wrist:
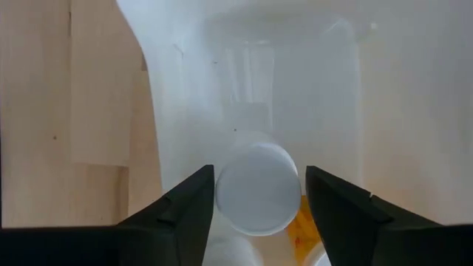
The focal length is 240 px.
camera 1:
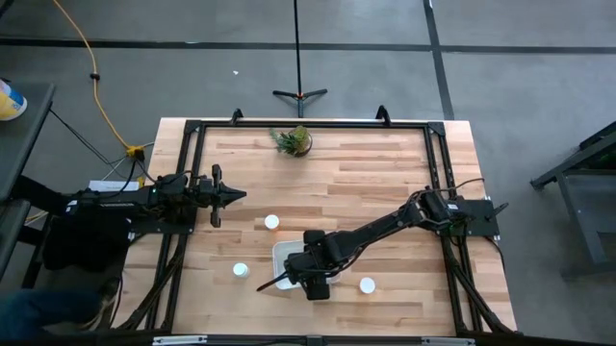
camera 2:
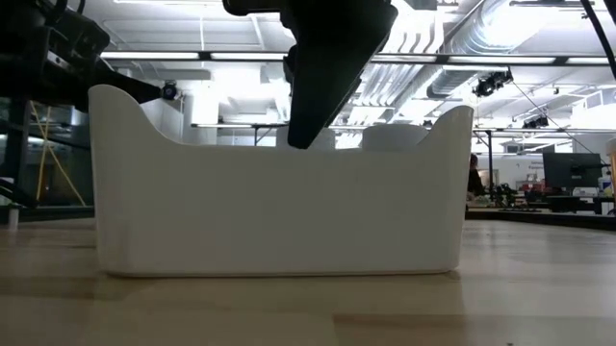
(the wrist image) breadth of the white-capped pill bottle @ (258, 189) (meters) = 0.03
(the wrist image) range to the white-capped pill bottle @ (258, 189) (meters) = 0.09
